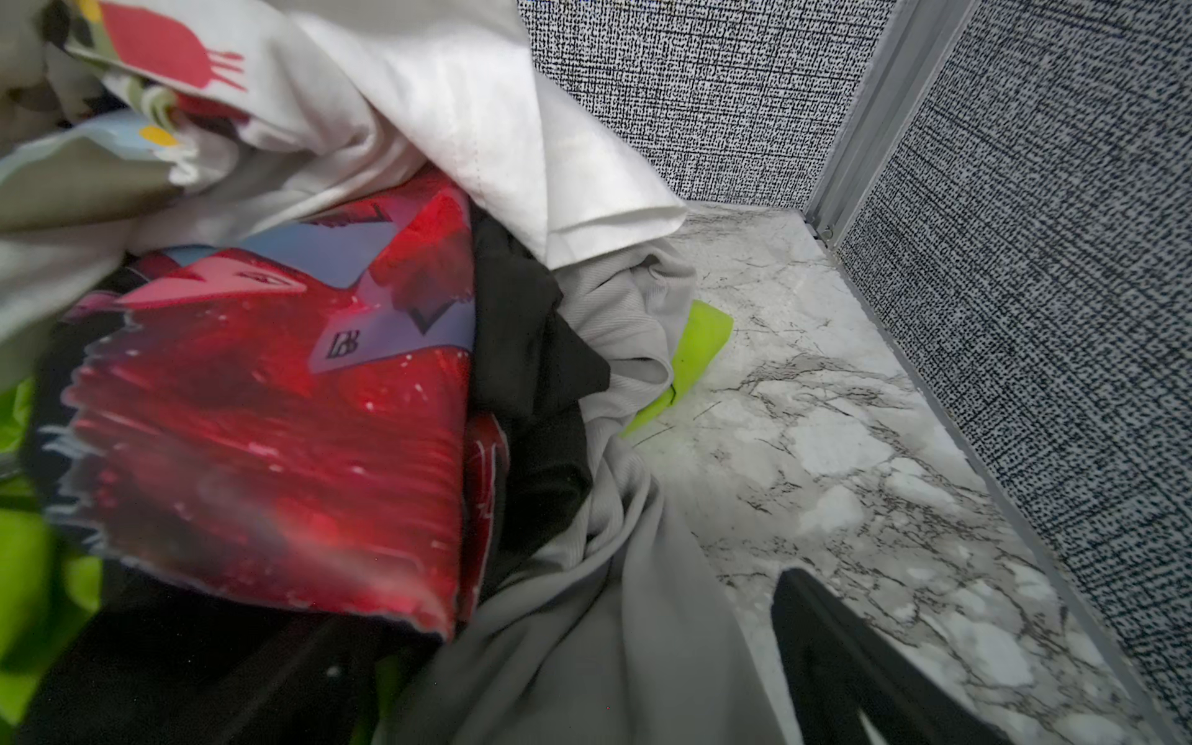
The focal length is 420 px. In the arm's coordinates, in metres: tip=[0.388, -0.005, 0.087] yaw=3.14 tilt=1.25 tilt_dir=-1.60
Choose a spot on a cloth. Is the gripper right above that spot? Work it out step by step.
Cloth: pixel (602, 653)
Going straight down, the gripper lands at: (568, 624)
Offset right in the picture ≈ 0.008 m
Offset up in the picture ≈ -0.007 m
Picture right, in the arm's axes = (cos(yaw), sin(yaw)) = (cos(3.14), sin(3.14)) = (-1.000, 0.002)
Picture up, in the arm's axes = (-sin(yaw), cos(yaw)) = (-0.002, -1.000)
Move = offset right × picture right + offset up × picture up = 0.008 × (-1.000, 0.002) + (-0.007) × (-0.002, -1.000) = (-0.008, 0.007) m
Goal = tip + move = (0.388, -0.005) + (-0.008, 0.007) = (0.380, 0.002) m
Length of the move = √((-0.008)² + 0.007²) = 0.011 m
Lined up (within 0.02 m)? 0.011 < 0.02, so yes
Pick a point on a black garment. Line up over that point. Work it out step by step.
Black garment: pixel (536, 368)
Going straight down, the gripper lands at: (568, 624)
Offset right in the picture ≈ -0.012 m
Offset up in the picture ≈ 0.049 m
Picture right, in the arm's axes = (cos(yaw), sin(yaw)) = (cos(3.14), sin(3.14)) = (-1.000, 0.002)
Picture up, in the arm's axes = (-sin(yaw), cos(yaw)) = (-0.002, -1.000)
Move = offset right × picture right + offset up × picture up = -0.012 × (-1.000, 0.002) + 0.049 × (-0.002, -1.000) = (0.012, -0.049) m
Goal = tip + move = (0.388, -0.005) + (0.012, -0.049) = (0.400, -0.054) m
Length of the move = √(0.012² + (-0.049)²) = 0.050 m
Already lined up (within 0.02 m)? 0.050 ≥ 0.02, so no
